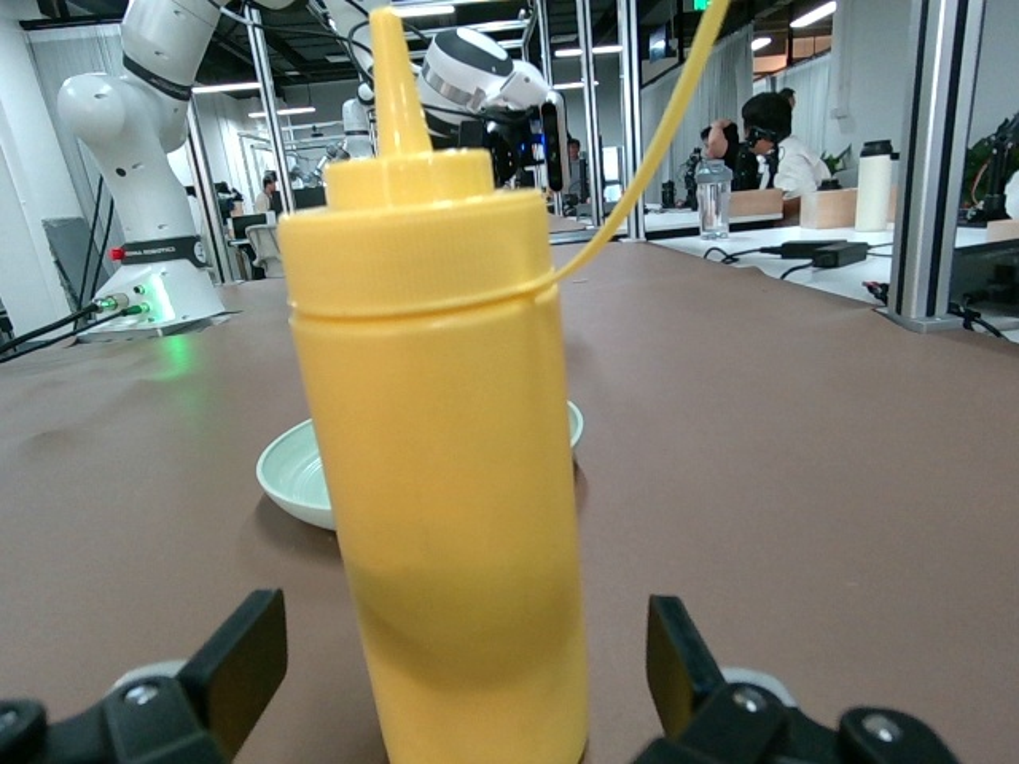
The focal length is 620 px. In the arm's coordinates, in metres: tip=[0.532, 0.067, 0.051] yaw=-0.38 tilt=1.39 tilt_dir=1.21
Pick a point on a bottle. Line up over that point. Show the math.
Bottle: pixel (430, 349)
Spot straight below the gripper: (472, 608)
Gap right in the picture ≈ 0.003 m
Gap up in the picture ≈ -0.020 m (as if seen from straight overhead; perspective puts the point's pixel above the landing spot)
Picture right, in the arm's axes = (cos(yaw), sin(yaw)) = (cos(-0.38), sin(-0.38)) = (0.929, -0.371)
Picture up, in the arm's axes = (-sin(yaw), cos(yaw)) = (0.371, 0.929)
Move = gap right × picture right + gap up × picture up = 0.003 × (0.929, -0.371) + (-0.020) × (0.371, 0.929) = (-0.005, -0.020) m
New position = tip + move = (0.532, 0.067) + (-0.005, -0.020) = (0.527, 0.047) m
Length of the move = √((-0.005)² + (-0.020)²) = 0.021 m
Lined up before the move (within 0.02 m)? 0.021 ≥ 0.02, so no
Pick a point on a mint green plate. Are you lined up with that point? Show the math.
Mint green plate: pixel (288, 470)
Spot straight below the gripper: (472, 608)
Gap right in the picture ≈ -0.128 m
Gap up in the picture ≈ 0.208 m
Picture right, in the arm's axes = (cos(yaw), sin(yaw)) = (cos(-0.38), sin(-0.38)) = (0.929, -0.371)
Picture up, in the arm's axes = (-sin(yaw), cos(yaw)) = (0.371, 0.929)
Move = gap right × picture right + gap up × picture up = -0.128 × (0.929, -0.371) + 0.208 × (0.371, 0.929) = (-0.042, 0.241) m
New position = tip + move = (0.532, 0.067) + (-0.042, 0.241) = (0.490, 0.308) m
Length of the move = √((-0.042)² + 0.241²) = 0.245 m
Lined up (within 0.02 m)? 0.245 ≥ 0.02, so no
